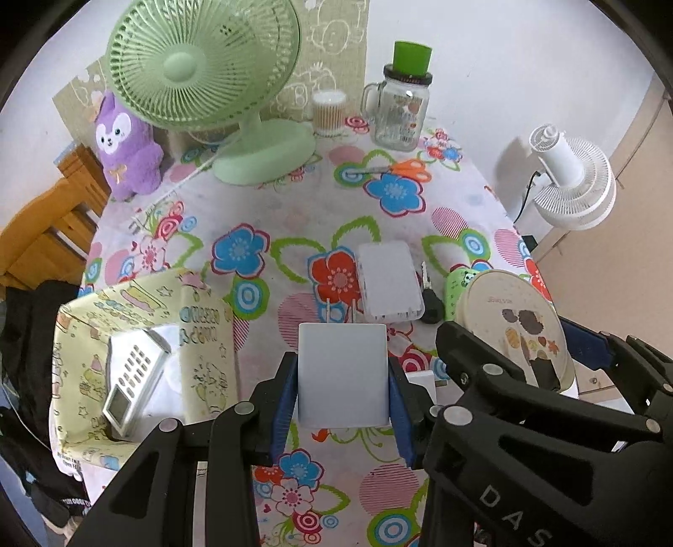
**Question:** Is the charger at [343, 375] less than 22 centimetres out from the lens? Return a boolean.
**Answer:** True

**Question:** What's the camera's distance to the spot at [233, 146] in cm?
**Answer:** 34 centimetres

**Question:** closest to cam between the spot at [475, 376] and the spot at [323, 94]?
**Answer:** The spot at [475, 376]

